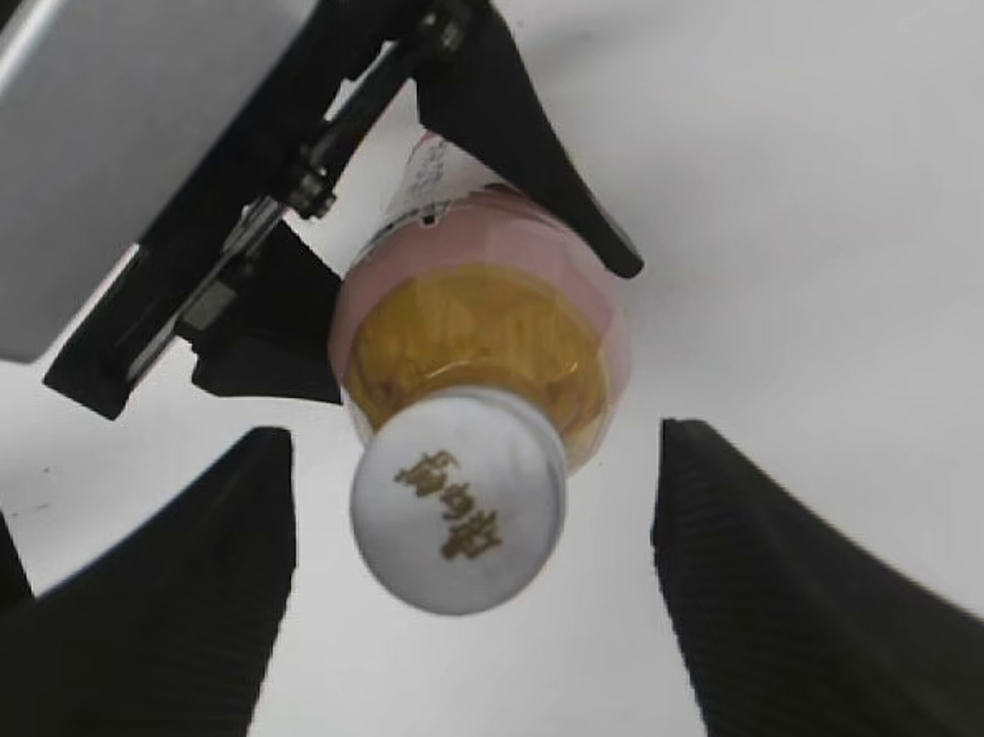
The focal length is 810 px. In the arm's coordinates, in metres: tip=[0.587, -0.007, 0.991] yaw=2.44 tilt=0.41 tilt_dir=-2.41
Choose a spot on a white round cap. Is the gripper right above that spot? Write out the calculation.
White round cap: pixel (460, 480)
Going straight down, the gripper lands at: (480, 487)
Gap right in the picture ≈ -0.003 m
Gap up in the picture ≈ 0.001 m
Picture right, in the arm's axes = (cos(yaw), sin(yaw)) = (cos(2.44), sin(2.44)) = (-0.764, 0.645)
Picture up, in the arm's axes = (-sin(yaw), cos(yaw)) = (-0.645, -0.764)
Move = gap right × picture right + gap up × picture up = -0.003 × (-0.764, 0.645) + 0.001 × (-0.645, -0.764) = (0.002, -0.003) m
Goal = tip + move = (0.587, -0.007) + (0.002, -0.003) = (0.589, -0.010) m
Length of the move = √(0.002² + (-0.003)²) = 0.004 m
Lined up (within 0.02 m)? 0.004 < 0.02, so yes
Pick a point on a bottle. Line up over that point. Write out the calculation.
Bottle: pixel (478, 337)
Going straight down, the gripper lands at: (480, 487)
Gap right in the picture ≈ 0.002 m
Gap up in the picture ≈ 0.020 m
Picture right, in the arm's axes = (cos(yaw), sin(yaw)) = (cos(2.44), sin(2.44)) = (-0.764, 0.645)
Picture up, in the arm's axes = (-sin(yaw), cos(yaw)) = (-0.645, -0.764)
Move = gap right × picture right + gap up × picture up = 0.002 × (-0.764, 0.645) + 0.020 × (-0.645, -0.764) = (-0.014, -0.014) m
Goal = tip + move = (0.587, -0.007) + (-0.014, -0.014) = (0.573, -0.021) m
Length of the move = √((-0.014)² + (-0.014)²) = 0.01980 m
Lined up before the move (within 0.02 m)? 0.01980 < 0.02, so yes
